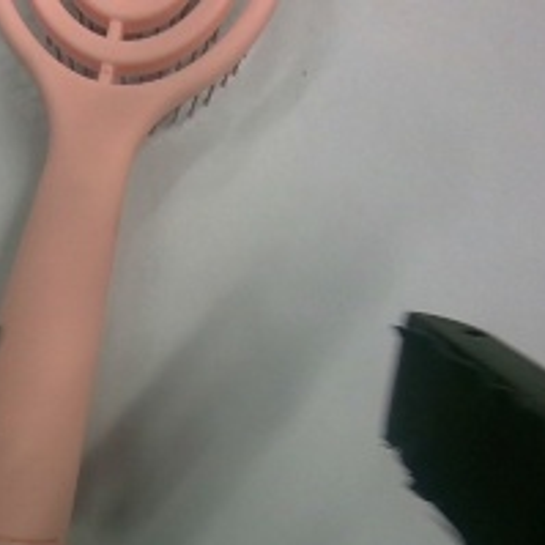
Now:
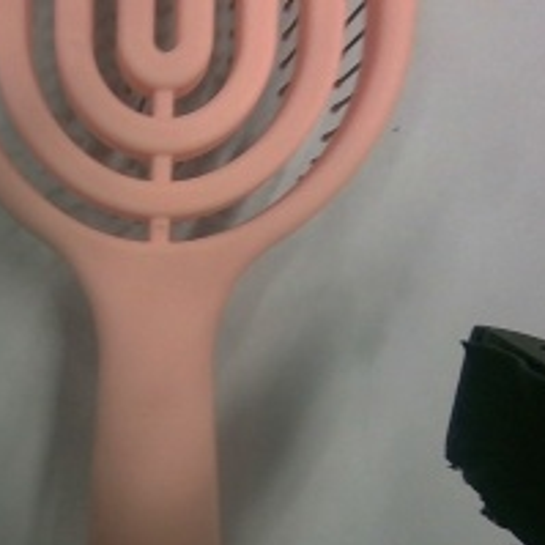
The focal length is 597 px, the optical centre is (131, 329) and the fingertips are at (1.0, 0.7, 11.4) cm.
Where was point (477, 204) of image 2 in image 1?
[359, 140]
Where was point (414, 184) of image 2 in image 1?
[313, 117]
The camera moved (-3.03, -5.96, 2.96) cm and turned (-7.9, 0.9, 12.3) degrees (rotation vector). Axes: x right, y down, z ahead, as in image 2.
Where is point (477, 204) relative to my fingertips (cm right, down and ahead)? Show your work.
Match in image 1: (359, 140)
Lens distortion: small
With the camera's turn undone = (359, 140) rotated by (7.9, -0.9, -12.3) degrees = (305, 0)
Parallax in y = 0 - 204 = -204 px
Pixels from centre = 0 - 329 = -329 px
Depth = (focal length * move down - pixels from centre * move ahead) / parallax = (597 * (-5.96) - (-329) * 2.96) / (-204) = (-3558.12 - (-973.84)) / (-204) = -2584.28 / (-204) = 12.7 cm
Right of the camera = (x - centre x) * depth / focal length = (477 - 131) * 12.7 / 597 = 7.4 cm
Down from the camera = (y - centre y) * depth / focal length = (204 - 329) * 12.7 / 597 = -2.7 cm
From the fingertips = (right, down, depth) - fingertips = (7.4, -2.7, 12.7) - (1.0, 0.7, 11.4) = (6.4, -3.4, 1.3) cm
If I closed now, would that point be between the fingertips? no
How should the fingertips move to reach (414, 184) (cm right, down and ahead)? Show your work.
Match in image 1: (313, 117)
Lens distortion: small
With the camera's turn undone = (313, 117) rotated by (7.9, -0.9, -12.3) degrees = (253, -16)
Parallax in y = -16 - 184 = -200 px
Pixels from centre = -16 - 329 = -345 px
Depth = (focal length * move down - pixels from centre * move ahead) / parallax = (597 * (-5.96) - (-345) * 2.96) / (-200) = (-3558.12 - (-1021.2)) / (-200) = -2536.92 / (-200) = 12.7 cm
Right of the camera = (x - centre x) * depth / focal length = (414 - 131) * 12.7 / 597 = 6.0 cm
Down from the camera = (y - centre y) * depth / focal length = (184 - 329) * 12.7 / 597 = -3.1 cm
From the fingertips = (right, down, depth) - fingertips = (6.0, -3.1, 12.7) - (1.0, 0.7, 11.4) = (5.0, -3.8, 1.3) cm
If I closed now, would that point be between the fingertips? no
